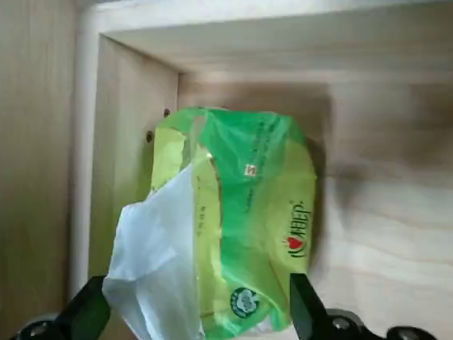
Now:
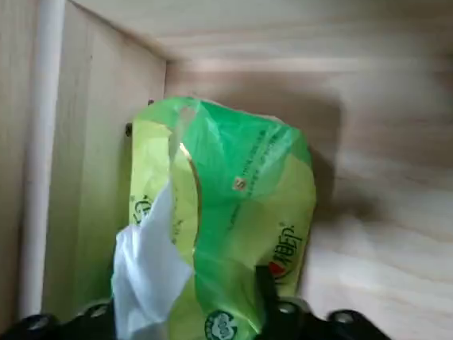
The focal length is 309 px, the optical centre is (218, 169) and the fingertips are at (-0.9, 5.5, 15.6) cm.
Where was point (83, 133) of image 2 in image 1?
[114, 143]
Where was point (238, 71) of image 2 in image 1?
[240, 81]
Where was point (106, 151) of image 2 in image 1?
[132, 155]
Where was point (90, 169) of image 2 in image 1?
[120, 172]
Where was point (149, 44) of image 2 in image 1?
[165, 62]
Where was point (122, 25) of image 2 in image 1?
[144, 51]
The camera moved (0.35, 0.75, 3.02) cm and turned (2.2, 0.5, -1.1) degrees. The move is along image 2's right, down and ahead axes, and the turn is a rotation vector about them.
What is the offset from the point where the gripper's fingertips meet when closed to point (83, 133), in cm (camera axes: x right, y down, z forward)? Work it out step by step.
In image 1: (114, 143)
Lens distortion: small
With the camera's turn undone = (114, 143) rotated by (-2.2, -0.5, 1.1) degrees = (112, 153)
Shift in x = 112 - 83 = 29 px
Pixels from centre = 112 - 218 = -106 px
Depth = (focal length * move right - pixels from centre * move ahead) / shift = (309 * 0.35 - (-106) * 3.02) / 29 = (108.15 - (-320.12)) / 29 = 428.27 / 29 = 14.8 cm
Right of the camera = (x - centre x) * depth / focal length = (83 - 218) * 14.8 / 309 = -6.5 cm
Down from the camera = (y - centre y) * depth / focal length = (133 - 169) * 14.8 / 309 = -1.7 cm
From the fingertips = (right, down, depth) - fingertips = (-6.5, -1.7, 14.8) - (-0.9, 5.5, 15.6) = (-5.6, -7.2, -0.8) cm
Is that point where the fingertips would close? no
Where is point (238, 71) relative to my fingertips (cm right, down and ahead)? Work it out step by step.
In image 1: (240, 81)
Lens distortion: small
With the camera's turn undone = (240, 81) rotated by (-2.2, -0.5, 1.1) degrees = (239, 94)
Shift in y = 94 - 71 = 23 px
Pixels from centre = 94 - 169 = -75 px
Depth = (focal length * move down - pixels from centre * move ahead) / shift = (309 * 0.75 - (-75) * 3.02) / 23 = (231.75 - (-226.5)) / 23 = 458.25 / 23 = 19.9 cm
Right of the camera = (x - centre x) * depth / focal length = (238 - 218) * 19.9 / 309 = 1.3 cm
Down from the camera = (y - centre y) * depth / focal length = (71 - 169) * 19.9 / 309 = -6.3 cm
From the fingertips = (right, down, depth) - fingertips = (1.3, -6.3, 19.9) - (-0.9, 5.5, 15.6) = (2.2, -11.8, 4.3) cm
Is that point where the fingertips would close? no
